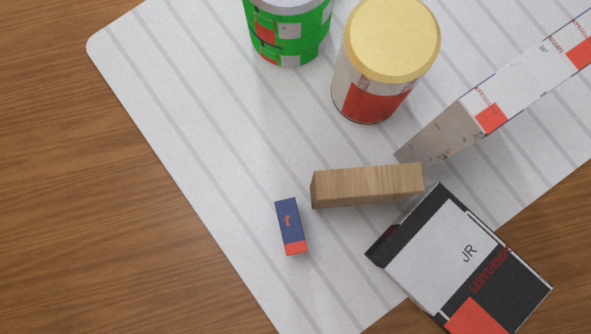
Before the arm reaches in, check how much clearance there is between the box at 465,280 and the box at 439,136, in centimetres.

1.5

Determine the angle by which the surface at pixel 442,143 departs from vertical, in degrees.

0

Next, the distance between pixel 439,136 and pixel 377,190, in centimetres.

5.4

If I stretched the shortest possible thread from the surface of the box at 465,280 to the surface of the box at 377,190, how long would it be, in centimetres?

1.1

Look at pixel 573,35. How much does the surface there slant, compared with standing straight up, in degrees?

90

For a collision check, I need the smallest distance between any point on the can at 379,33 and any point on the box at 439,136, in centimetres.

2.9

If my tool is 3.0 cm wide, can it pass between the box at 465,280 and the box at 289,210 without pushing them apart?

yes

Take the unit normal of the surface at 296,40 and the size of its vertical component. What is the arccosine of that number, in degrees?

90

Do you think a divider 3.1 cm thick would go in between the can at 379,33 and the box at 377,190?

yes

